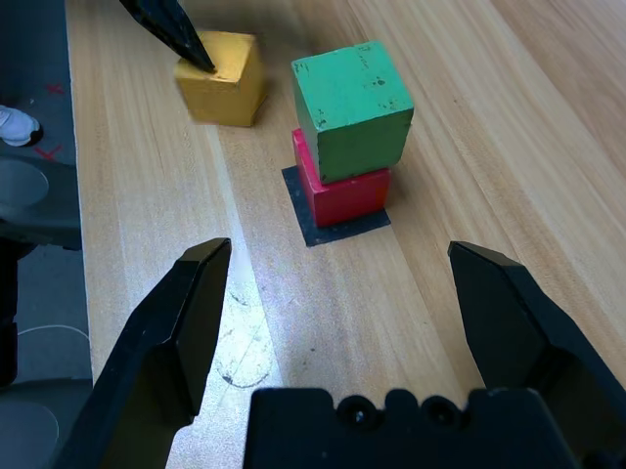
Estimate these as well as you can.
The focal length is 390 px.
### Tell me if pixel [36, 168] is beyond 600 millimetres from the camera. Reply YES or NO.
NO

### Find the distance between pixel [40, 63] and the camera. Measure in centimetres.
Maybe 137.5 centimetres.

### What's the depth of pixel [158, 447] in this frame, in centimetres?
About 7.8 centimetres.

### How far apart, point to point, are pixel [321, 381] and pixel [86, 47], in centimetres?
My estimate is 29.7 centimetres.

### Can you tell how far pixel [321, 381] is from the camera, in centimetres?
Roughly 18.6 centimetres from the viewpoint.

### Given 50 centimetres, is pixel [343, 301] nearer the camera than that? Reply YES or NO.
YES

